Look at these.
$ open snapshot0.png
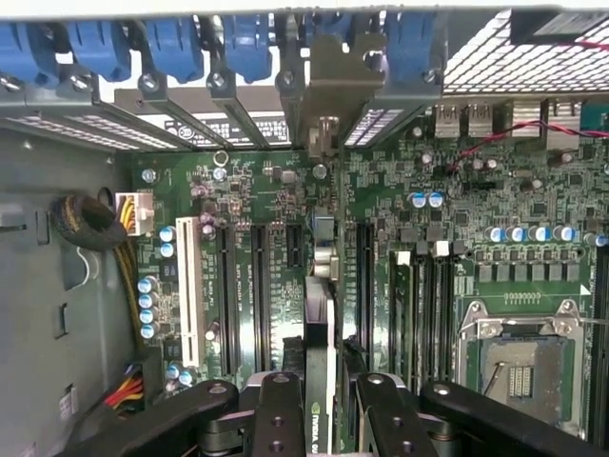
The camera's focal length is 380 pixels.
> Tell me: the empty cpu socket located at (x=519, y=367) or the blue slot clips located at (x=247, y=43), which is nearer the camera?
the blue slot clips
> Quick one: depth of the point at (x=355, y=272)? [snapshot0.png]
22.1 cm
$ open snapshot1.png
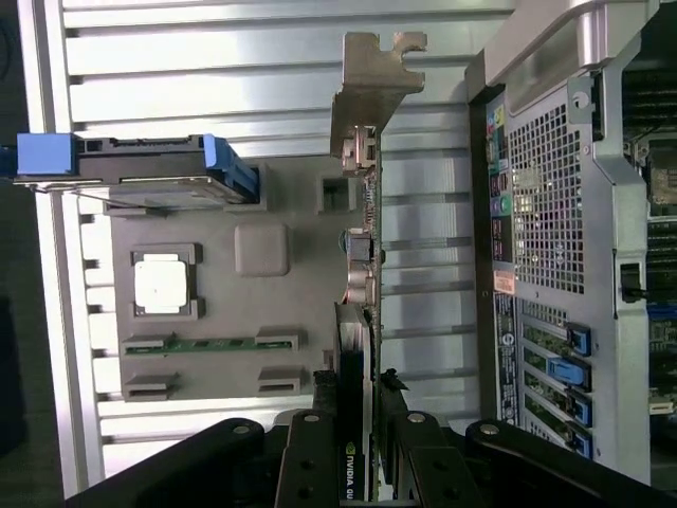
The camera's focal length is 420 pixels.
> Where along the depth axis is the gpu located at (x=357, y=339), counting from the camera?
13.8 cm
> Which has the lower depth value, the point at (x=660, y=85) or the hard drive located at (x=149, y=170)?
the hard drive located at (x=149, y=170)
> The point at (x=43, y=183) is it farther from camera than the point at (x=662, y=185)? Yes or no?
no
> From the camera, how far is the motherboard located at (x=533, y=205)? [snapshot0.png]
21.8 cm
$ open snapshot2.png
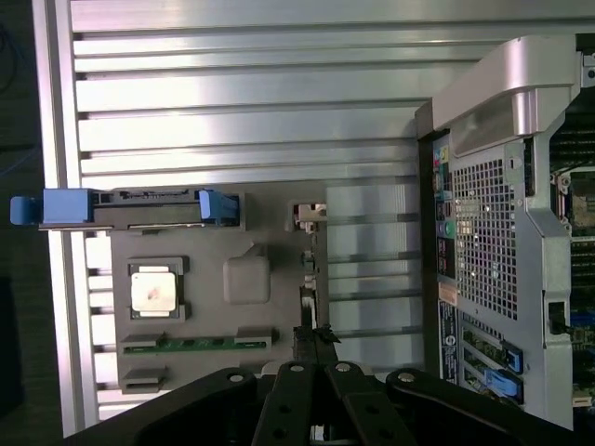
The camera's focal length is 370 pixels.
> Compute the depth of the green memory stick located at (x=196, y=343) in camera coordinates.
36.0 cm
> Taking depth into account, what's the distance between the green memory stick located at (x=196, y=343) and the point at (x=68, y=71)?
30.8 cm
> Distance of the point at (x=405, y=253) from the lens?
38.4 cm
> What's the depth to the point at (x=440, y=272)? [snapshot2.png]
36.2 cm
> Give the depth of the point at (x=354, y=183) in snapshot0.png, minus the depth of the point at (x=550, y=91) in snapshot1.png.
-3.4 cm
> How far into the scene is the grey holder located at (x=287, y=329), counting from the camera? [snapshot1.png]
36.8 cm
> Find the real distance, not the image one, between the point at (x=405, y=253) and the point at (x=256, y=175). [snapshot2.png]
17.6 cm
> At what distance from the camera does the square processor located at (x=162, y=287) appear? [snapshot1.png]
34.7 cm
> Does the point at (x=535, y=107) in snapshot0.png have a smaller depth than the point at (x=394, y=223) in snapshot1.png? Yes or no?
yes
